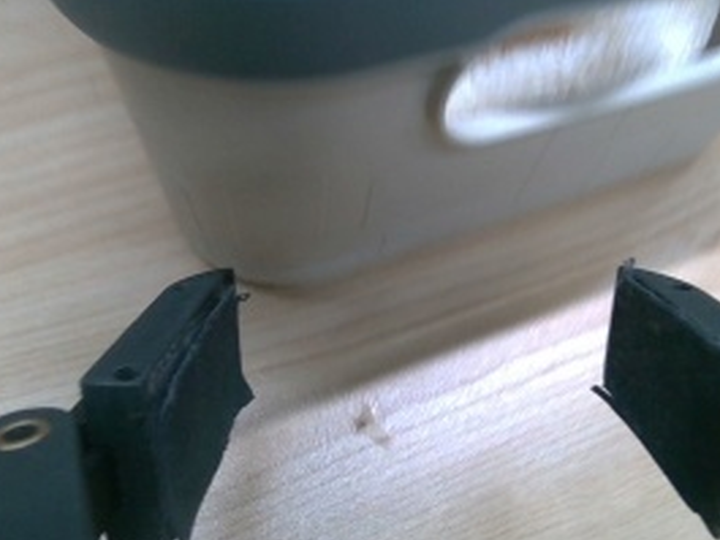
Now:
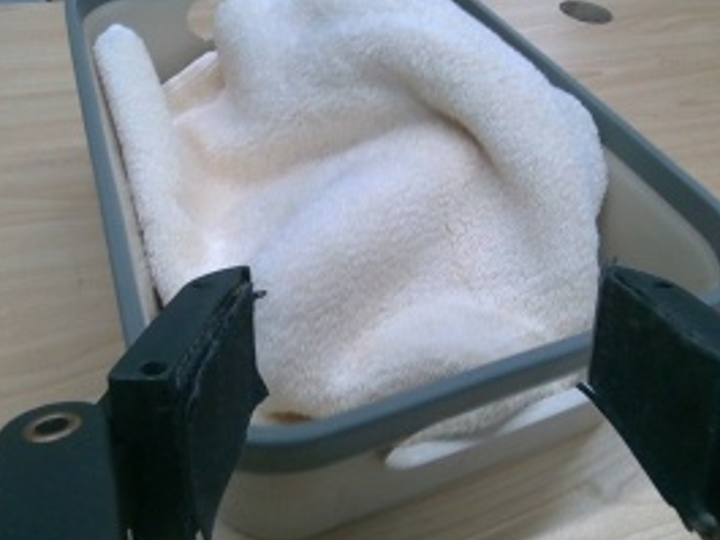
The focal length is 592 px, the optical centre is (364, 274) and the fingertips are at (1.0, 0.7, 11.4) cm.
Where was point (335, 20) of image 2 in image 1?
out of view
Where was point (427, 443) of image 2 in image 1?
[498, 113]
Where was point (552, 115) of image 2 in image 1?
out of view
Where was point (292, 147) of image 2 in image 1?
out of view
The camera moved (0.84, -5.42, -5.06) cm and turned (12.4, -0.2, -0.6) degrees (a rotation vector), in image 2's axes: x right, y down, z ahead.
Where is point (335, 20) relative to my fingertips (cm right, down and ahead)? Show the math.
In image 1: out of view, so can't triangulate
Depth by eye ≈ 24.8 cm
Right of the camera = (x - centre x) × depth / focal length = (335 - 364) × 24.8 / 592 = -1.2 cm
Down from the camera = (y - centre y) × depth / focal length = (20 - 274) × 24.8 / 592 = -10.6 cm
Offset = (right, down, depth) - fingertips = (-1.2, -10.6, 24.8) - (1.0, 0.7, 11.4) = (-2.2, -11.3, 13.4) cm
Would the fingertips close on that exact spot? no
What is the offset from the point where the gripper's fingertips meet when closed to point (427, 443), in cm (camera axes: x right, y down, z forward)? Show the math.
In image 1: (498, 113)
Lens distortion: small
Corrected for the turn = (498, 113) rotated by (-12.4, 0.2, 0.6) degrees = (497, 246)
Parallax in y = 246 - 443 = -197 px
Pixels from centre = 246 - 274 = -28 px
Depth = (focal length × move down - pixels from centre × move ahead) / parallax = (592 × (-5.42) - (-28) × (-5.06)) / (-197) = (-3208.64 - 141.68) / (-197) = -3350.32 / (-197) = 17.0 cm
Right of the camera = (x - centre x) × depth / focal length = (427 - 364) × 17.0 / 592 = 1.8 cm
Down from the camera = (y - centre y) × depth / focal length = (443 - 274) × 17.0 / 592 = 4.9 cm
Offset = (right, down, depth) - fingertips = (1.8, 4.9, 17.0) - (1.0, 0.7, 11.4) = (0.8, 4.2, 5.6) cm
Would the fingertips close on that exact spot? no
